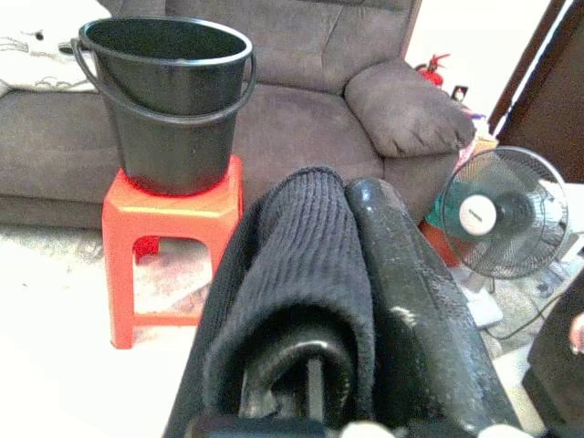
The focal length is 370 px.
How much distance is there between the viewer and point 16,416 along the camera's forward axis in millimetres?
823

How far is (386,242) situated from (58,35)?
116.7cm

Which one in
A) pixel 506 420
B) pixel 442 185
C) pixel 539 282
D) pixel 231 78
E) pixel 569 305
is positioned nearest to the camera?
pixel 506 420

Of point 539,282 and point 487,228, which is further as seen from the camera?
point 539,282

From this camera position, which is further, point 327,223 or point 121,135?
point 121,135

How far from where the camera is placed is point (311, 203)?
72 mm

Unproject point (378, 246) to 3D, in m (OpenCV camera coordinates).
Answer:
(0.015, 0.006, 0.066)

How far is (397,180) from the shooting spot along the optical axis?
110.8cm

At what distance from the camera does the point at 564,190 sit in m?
0.905

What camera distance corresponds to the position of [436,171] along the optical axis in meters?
1.098

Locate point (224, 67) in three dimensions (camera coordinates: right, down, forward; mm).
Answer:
(-114, -244, 619)

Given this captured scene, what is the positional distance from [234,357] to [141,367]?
1.008m

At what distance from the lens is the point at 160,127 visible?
0.641 metres

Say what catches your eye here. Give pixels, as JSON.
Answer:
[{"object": "dark knit garment", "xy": [297, 273]}]

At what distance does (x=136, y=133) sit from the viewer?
664mm

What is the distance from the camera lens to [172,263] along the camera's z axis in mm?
1198

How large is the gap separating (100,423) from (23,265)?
0.572m

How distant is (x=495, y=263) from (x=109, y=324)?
102.1 centimetres
